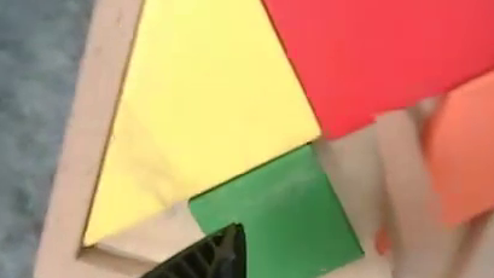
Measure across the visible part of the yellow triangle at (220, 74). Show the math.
Physical size ≈ 4.2 cm
Edge pixels: (131, 52), (305, 96)
Apparent size = √((305 - 131)² + (96 - 52)²) = 179 px
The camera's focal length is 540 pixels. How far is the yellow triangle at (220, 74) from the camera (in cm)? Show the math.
Depth = focal length × physical size / apparent size = 540 × 4.2 / 179 = 12.7 cm
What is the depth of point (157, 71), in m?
0.129
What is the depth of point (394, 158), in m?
0.136
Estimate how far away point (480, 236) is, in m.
0.150
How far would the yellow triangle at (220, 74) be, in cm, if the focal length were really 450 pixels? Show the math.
Depth = focal length × physical size / apparent size = 450 × 4.2 / 179 = 10.6 cm
